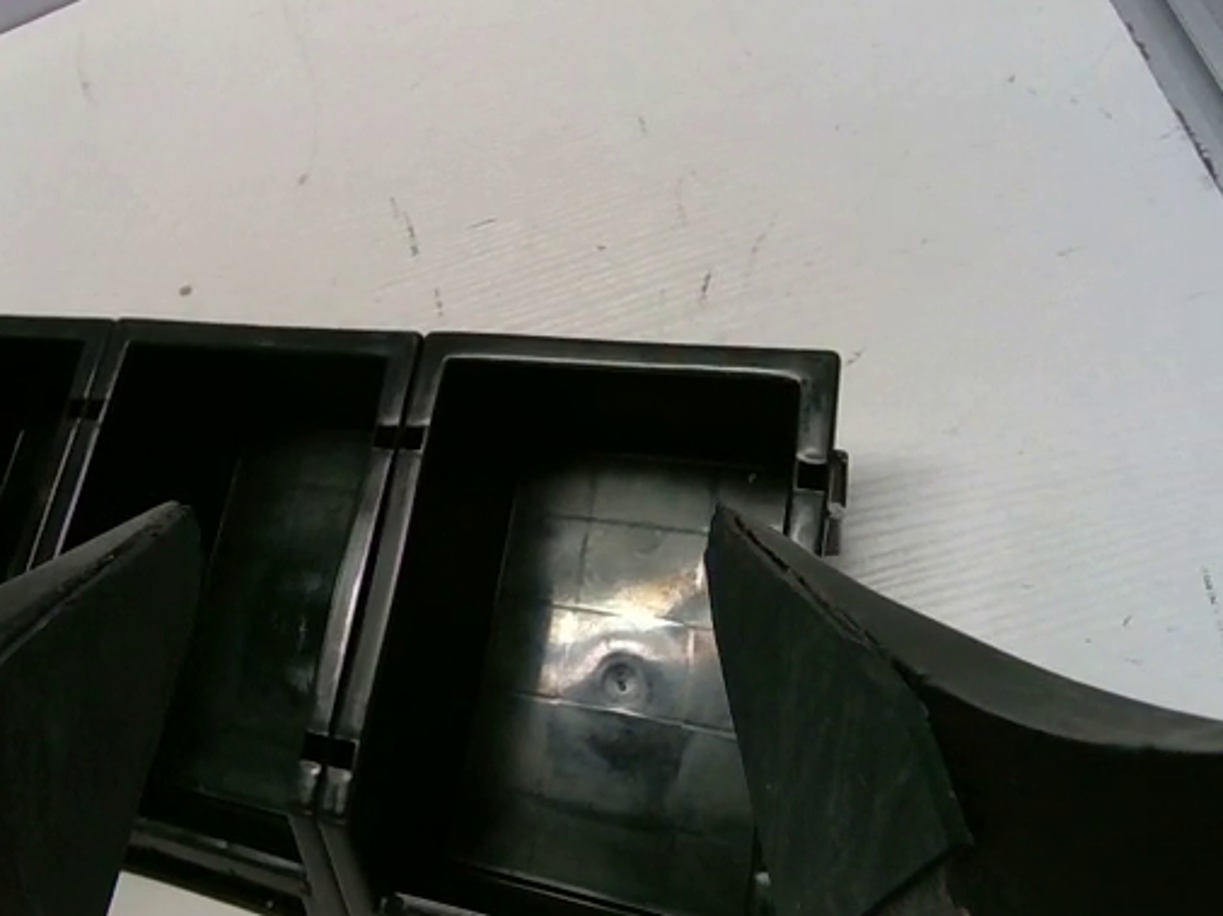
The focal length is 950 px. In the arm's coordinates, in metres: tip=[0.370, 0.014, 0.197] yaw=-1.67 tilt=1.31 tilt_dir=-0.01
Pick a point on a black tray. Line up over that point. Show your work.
Black tray: pixel (252, 424)
Spot straight below the gripper: (654, 689)
Error right in the picture ≈ -0.156 m
Error up in the picture ≈ 0.110 m
Picture right, in the arm's axes = (cos(yaw), sin(yaw)) = (cos(-1.67), sin(-1.67)) = (-0.099, -0.995)
Picture up, in the arm's axes = (-sin(yaw), cos(yaw)) = (0.995, -0.099)
Move = error right * picture right + error up * picture up = -0.156 * (-0.099, -0.995) + 0.110 * (0.995, -0.099) = (0.125, 0.144) m
New position = tip + move = (0.370, 0.014) + (0.125, 0.144) = (0.495, 0.158) m
Distance to move = sqrt(0.125^2 + 0.144^2) = 0.191 m
Already lined up (within 0.02 m)? 0.191 >= 0.02, so no
